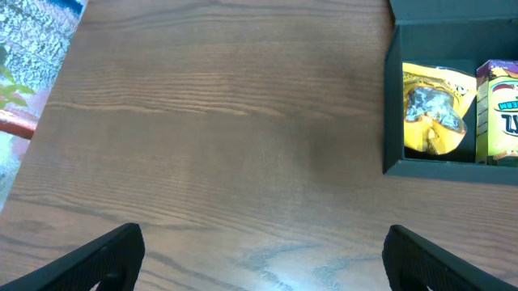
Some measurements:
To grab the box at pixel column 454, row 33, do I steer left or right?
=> right
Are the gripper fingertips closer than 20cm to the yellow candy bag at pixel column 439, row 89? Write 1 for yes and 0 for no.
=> 0
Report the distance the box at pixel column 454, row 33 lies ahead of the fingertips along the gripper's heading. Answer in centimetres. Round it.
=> 29cm
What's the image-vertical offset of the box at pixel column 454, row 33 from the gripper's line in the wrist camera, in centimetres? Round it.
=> 5cm up
